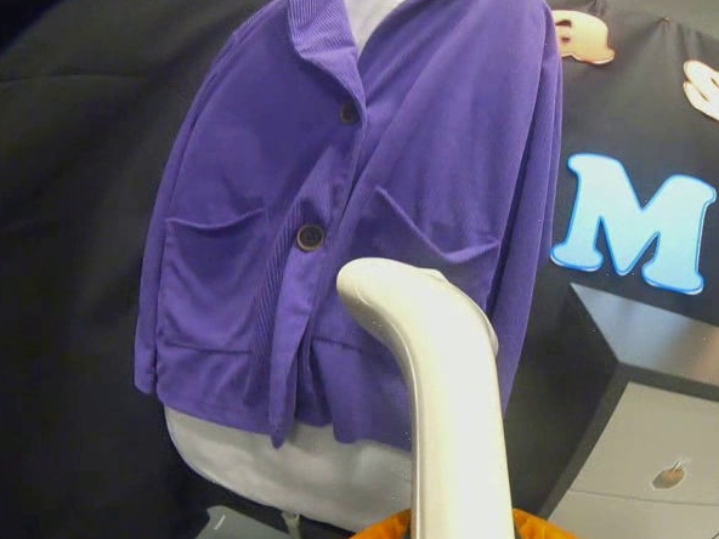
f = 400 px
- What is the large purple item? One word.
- Jacket
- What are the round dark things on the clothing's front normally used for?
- They are used to fasten the garment closed.
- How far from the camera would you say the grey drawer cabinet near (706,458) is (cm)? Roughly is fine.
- roughly 23 centimeters
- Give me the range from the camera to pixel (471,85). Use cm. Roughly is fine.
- roughly 31 centimeters
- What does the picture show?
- A purple garment is displayed on a white form against a black backdrop, with a pale curved gripper finger in front and a cabinet and colourful letters to the right.
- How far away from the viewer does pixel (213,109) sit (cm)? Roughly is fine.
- roughly 37 centimeters
